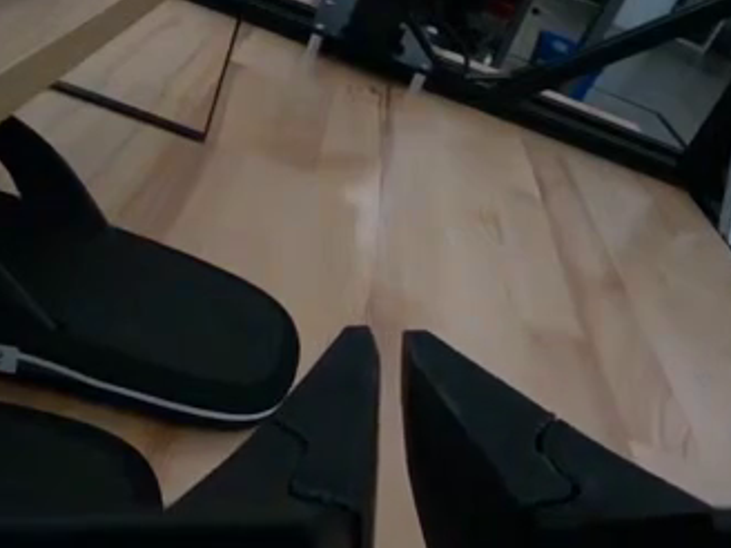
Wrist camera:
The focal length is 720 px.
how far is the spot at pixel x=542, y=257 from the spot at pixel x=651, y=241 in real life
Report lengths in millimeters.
161 millimeters
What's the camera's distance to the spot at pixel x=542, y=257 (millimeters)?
511 millimeters
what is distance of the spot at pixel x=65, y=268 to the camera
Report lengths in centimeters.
28 centimeters
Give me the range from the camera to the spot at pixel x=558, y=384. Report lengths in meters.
0.39 meters
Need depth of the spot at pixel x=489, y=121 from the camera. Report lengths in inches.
28 inches
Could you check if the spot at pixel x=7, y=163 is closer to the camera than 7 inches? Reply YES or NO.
NO
